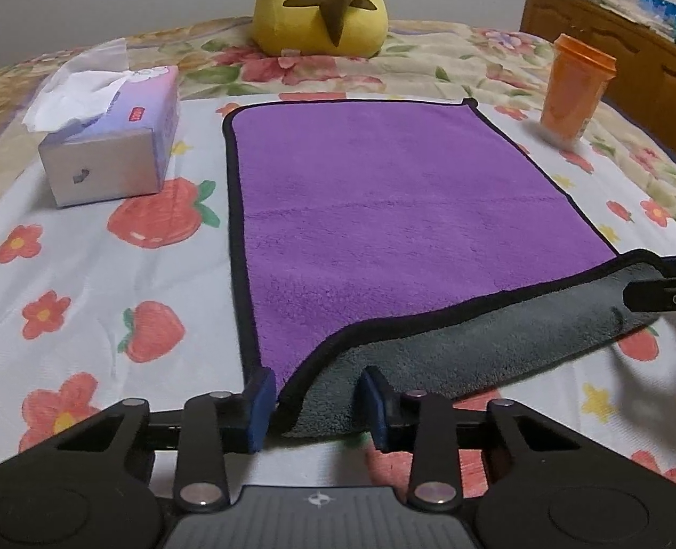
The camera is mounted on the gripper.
nearer item, the spot at pixel (628, 418) vs the spot at pixel (92, 33):
spot at pixel (628, 418)
nearer item, the spot at pixel (259, 309) vs the spot at pixel (221, 253):
spot at pixel (259, 309)
nearer item, the spot at pixel (8, 277) vs the spot at pixel (131, 177):
spot at pixel (8, 277)
